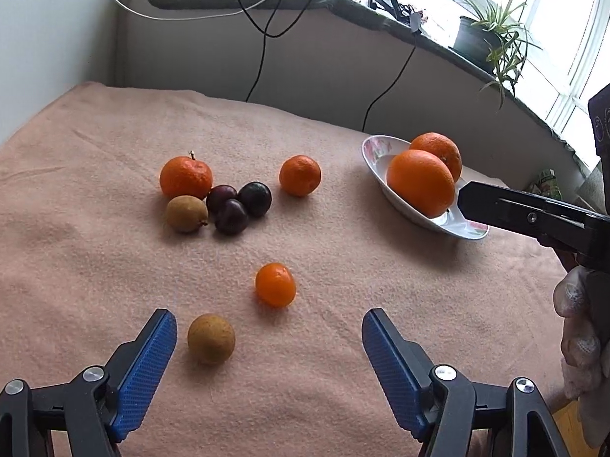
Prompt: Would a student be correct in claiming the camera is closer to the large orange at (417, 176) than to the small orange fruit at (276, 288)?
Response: No

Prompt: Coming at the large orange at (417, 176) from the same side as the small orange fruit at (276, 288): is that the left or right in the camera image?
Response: Left

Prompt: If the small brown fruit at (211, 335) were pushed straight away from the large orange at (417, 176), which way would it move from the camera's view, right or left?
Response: Left

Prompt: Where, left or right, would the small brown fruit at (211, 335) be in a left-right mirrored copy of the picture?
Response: Right

